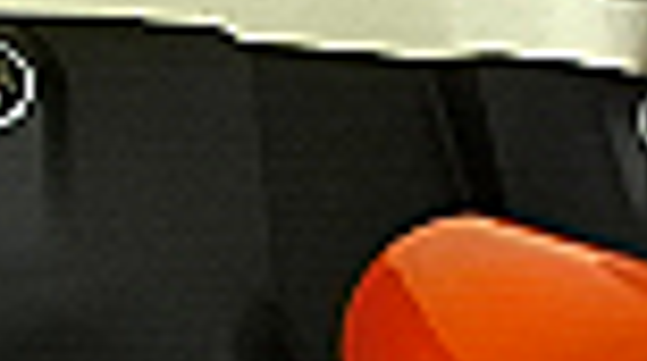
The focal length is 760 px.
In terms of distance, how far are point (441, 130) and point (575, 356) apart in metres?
0.520

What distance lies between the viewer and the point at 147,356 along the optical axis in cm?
43.3

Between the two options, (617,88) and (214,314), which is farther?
(617,88)

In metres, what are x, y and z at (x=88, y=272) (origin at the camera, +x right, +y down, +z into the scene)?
(-0.136, 0.053, 0.433)

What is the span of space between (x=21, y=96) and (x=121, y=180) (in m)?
0.077

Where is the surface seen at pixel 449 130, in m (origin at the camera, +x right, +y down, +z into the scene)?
(0.101, -0.042, 0.632)

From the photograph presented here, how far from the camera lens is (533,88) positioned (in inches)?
25.30

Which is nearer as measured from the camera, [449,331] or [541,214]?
[449,331]

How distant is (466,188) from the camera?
2.012 feet

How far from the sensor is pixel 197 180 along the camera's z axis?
47.3 cm

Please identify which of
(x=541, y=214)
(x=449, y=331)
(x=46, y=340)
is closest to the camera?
(x=449, y=331)

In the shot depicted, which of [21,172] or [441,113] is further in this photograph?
[441,113]

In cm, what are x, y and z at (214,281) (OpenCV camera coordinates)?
(-6.7, 6.0, 45.9)

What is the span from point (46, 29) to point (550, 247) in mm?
378

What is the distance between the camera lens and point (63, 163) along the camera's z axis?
0.441m

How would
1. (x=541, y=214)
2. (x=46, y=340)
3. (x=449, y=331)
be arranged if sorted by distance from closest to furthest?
1. (x=449, y=331)
2. (x=46, y=340)
3. (x=541, y=214)

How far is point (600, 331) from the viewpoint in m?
0.122

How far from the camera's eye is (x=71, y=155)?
44.5 cm

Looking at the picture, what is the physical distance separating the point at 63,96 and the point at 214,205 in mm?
115

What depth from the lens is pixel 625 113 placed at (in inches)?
26.52

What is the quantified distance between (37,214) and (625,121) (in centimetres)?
48.9

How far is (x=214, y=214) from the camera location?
47.1 centimetres

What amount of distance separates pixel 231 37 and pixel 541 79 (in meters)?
0.281
